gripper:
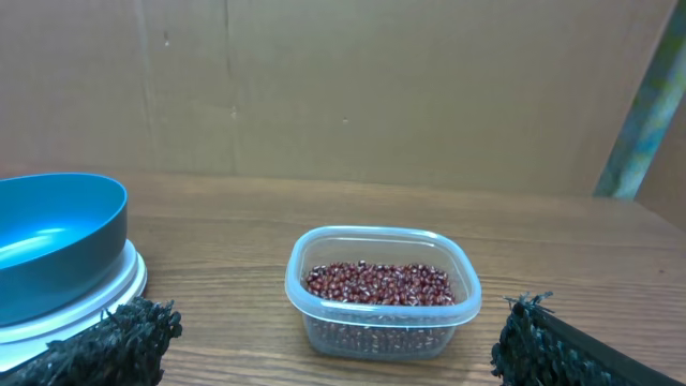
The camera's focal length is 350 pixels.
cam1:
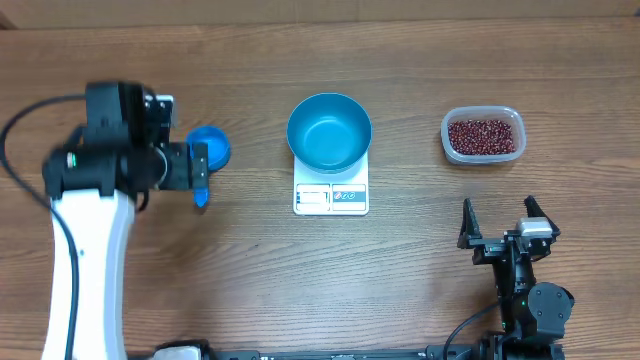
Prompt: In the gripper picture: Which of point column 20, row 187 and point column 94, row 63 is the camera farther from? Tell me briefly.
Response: Point column 94, row 63 is further.

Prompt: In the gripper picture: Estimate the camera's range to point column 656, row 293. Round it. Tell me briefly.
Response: Roughly 0.39 m.

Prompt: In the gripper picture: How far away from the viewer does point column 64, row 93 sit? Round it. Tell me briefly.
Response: It's about 0.58 m away.

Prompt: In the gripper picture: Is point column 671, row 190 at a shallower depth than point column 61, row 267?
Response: no

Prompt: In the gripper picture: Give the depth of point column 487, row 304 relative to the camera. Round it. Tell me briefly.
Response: Its depth is about 0.36 m.

